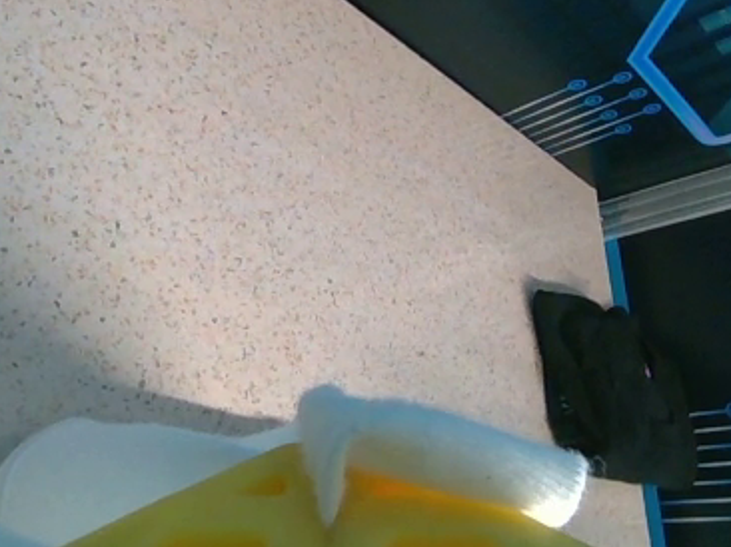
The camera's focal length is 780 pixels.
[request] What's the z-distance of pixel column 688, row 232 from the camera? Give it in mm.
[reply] 966 mm.
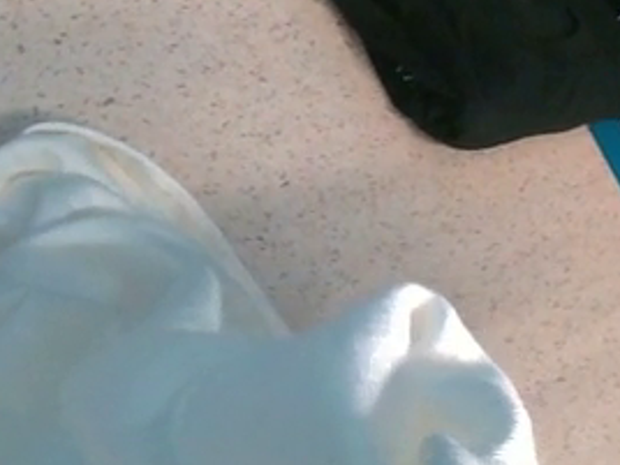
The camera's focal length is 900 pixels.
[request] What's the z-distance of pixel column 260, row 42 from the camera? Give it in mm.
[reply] 548 mm.
